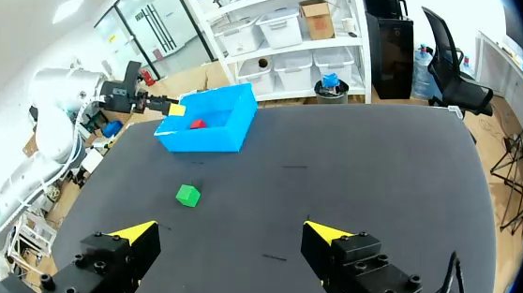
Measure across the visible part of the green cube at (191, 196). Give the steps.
True size ≈ 4.7 cm
Edges: (177, 191), (200, 199)
Size in pixels = sqrt((200 - 177)^2 + (199 - 191)^2) = 24 px
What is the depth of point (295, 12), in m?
1.016
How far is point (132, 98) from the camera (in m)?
0.350
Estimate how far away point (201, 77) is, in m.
2.898
